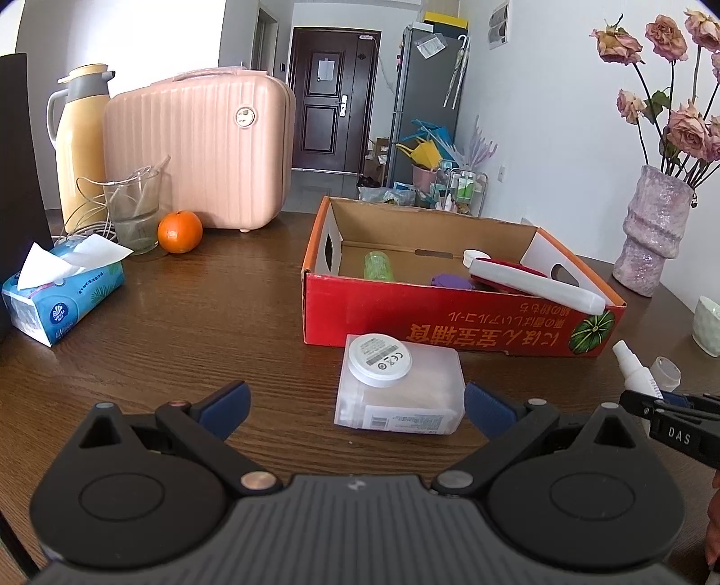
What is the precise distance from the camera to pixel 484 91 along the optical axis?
1.93 metres

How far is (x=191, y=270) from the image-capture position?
376mm

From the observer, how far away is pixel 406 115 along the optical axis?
2619mm

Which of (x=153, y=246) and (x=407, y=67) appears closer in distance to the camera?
(x=153, y=246)

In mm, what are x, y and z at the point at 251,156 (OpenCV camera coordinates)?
(-145, -194, 412)

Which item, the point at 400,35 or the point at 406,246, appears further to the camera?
the point at 400,35

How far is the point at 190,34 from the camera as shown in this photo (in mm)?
1773

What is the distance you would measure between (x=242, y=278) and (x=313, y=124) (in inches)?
178.52

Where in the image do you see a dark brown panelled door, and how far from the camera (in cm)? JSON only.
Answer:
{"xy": [331, 101], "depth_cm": 401.8}

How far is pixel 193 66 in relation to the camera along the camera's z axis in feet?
6.34

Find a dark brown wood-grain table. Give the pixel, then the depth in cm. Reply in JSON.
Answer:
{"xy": [203, 324], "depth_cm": 29.5}

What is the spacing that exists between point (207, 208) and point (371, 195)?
239.5cm

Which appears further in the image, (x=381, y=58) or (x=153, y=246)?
(x=381, y=58)

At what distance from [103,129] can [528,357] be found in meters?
0.65

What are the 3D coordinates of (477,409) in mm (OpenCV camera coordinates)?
(47, 43, 122)

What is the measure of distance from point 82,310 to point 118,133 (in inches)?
11.48

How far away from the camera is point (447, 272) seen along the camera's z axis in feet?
1.45

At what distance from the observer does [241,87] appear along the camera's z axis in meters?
0.36

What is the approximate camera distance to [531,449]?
7.2cm

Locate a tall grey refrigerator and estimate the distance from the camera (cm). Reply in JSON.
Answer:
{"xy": [428, 108], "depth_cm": 256.9}
